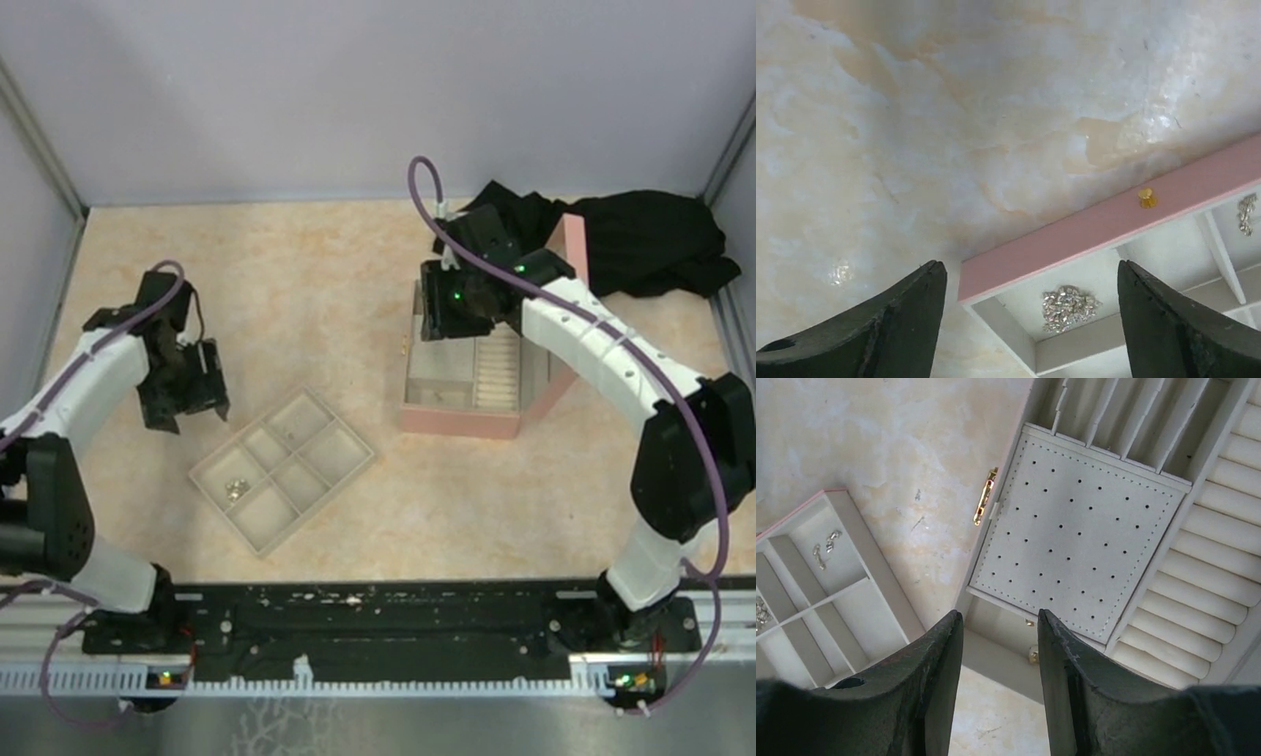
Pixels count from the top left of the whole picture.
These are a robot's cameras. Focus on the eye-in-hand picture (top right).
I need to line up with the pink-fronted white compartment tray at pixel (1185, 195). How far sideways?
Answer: 7.2 centimetres right, roughly.
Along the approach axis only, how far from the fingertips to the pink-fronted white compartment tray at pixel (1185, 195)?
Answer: I'd say 4.5 centimetres.
